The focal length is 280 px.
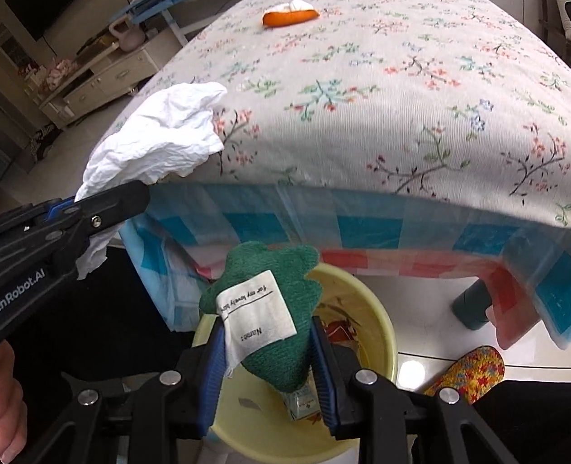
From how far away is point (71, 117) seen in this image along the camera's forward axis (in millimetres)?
1774

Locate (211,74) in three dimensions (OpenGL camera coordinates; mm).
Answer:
(-67, 151, -227)

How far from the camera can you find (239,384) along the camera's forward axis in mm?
331

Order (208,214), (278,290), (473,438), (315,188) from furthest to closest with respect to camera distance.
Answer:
1. (208,214)
2. (315,188)
3. (278,290)
4. (473,438)

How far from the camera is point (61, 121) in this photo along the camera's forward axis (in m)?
1.830

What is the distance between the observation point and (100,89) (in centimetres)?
145.8

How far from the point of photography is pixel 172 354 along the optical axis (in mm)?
327

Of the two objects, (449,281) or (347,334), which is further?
(449,281)

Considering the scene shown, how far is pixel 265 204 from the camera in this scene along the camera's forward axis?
0.232 metres

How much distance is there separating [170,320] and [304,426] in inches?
9.53

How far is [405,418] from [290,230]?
0.690 feet

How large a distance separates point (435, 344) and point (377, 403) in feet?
1.492

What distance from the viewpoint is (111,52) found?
1224mm

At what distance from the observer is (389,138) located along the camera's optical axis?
135mm

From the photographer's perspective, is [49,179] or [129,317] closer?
[129,317]

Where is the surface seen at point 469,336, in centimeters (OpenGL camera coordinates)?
(33.9, -17.8, -39.9)

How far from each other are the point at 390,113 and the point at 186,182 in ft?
0.521

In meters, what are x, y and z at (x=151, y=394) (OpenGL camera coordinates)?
(-0.036, -0.044, -0.059)

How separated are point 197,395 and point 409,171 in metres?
0.148

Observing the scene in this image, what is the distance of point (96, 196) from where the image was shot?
0.106 meters

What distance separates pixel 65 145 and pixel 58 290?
246.9 centimetres

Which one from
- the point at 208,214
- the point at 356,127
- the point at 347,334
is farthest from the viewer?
the point at 347,334

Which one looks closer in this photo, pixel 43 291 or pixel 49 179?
pixel 43 291
